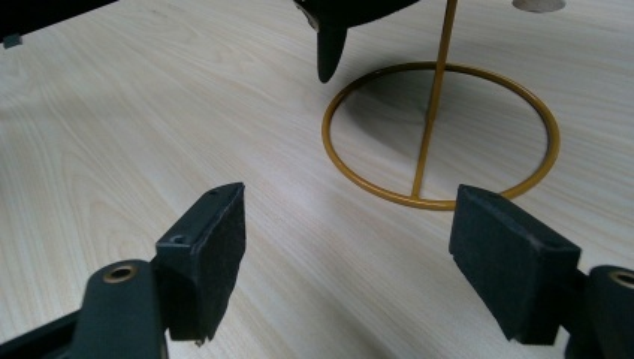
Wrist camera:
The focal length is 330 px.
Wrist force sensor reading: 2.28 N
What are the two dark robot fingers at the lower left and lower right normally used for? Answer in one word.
Grasping
What's the camera's distance to the point at pixel (329,45)?
Depth: 174 millimetres.
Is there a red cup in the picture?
No, there is no red cup in the picture.
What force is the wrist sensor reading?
The wrist force sensor reads 2.28 N.
Estimate the camera's range to the spot at pixel (488,317).
147 millimetres or so.
Compute the depth of the upright post at pixel (432,112) in camera coordinates.
The camera is 232 millimetres from the upright post at pixel (432,112).
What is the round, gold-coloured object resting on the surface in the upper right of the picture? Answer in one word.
Ring
